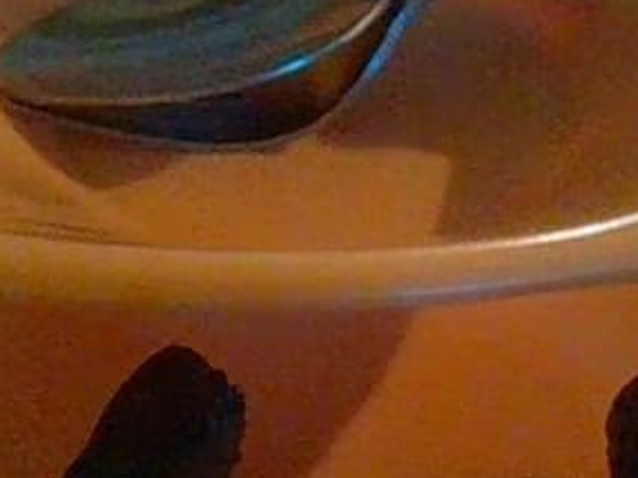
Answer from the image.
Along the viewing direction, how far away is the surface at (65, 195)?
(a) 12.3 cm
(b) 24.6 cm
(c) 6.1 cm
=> a
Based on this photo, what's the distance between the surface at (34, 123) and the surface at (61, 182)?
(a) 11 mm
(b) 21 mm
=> a
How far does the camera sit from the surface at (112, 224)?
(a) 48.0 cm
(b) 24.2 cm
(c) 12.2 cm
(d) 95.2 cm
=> c
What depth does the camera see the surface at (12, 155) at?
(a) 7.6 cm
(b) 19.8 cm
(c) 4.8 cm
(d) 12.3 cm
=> d
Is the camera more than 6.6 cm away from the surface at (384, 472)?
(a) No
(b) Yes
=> b
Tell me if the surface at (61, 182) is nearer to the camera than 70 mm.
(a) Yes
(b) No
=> b
